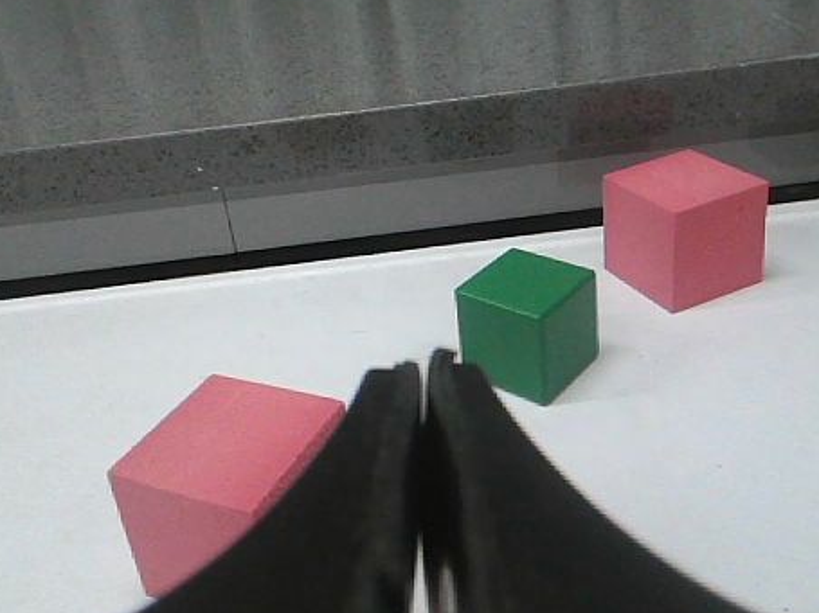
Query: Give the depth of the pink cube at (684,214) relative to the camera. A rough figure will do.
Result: I'd estimate 44 centimeters.
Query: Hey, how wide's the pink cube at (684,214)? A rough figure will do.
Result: That'd be about 8 centimeters.
